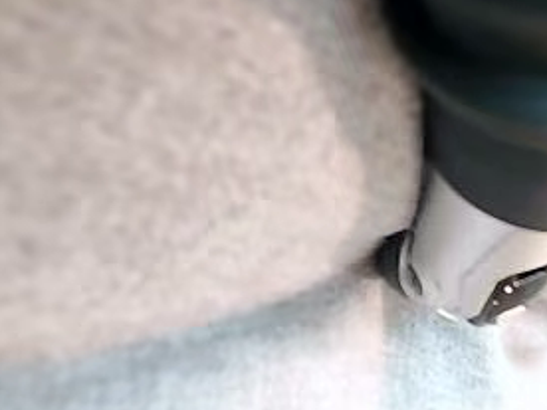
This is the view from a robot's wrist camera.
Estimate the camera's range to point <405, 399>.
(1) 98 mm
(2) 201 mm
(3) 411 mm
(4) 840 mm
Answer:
1
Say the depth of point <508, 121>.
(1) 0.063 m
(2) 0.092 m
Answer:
1
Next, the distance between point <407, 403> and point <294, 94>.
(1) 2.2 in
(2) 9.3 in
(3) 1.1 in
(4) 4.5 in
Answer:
1
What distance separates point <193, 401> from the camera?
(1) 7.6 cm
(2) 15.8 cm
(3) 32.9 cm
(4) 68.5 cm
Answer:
1
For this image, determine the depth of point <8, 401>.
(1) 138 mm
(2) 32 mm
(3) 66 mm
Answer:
3
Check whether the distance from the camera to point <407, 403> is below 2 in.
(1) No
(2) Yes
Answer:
1
